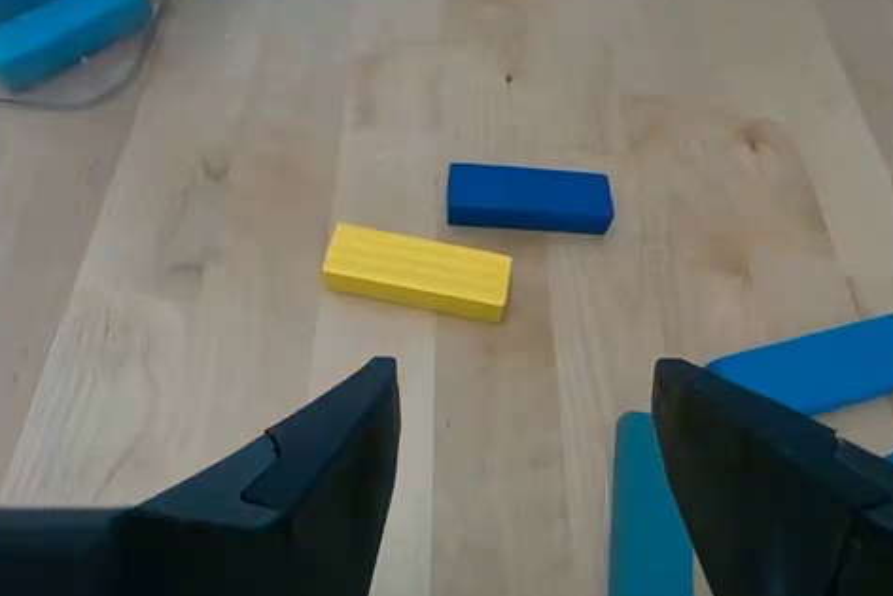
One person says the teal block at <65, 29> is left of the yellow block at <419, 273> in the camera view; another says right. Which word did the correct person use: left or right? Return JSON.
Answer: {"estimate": "left"}
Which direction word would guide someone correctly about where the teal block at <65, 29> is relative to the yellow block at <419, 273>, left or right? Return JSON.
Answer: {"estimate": "left"}
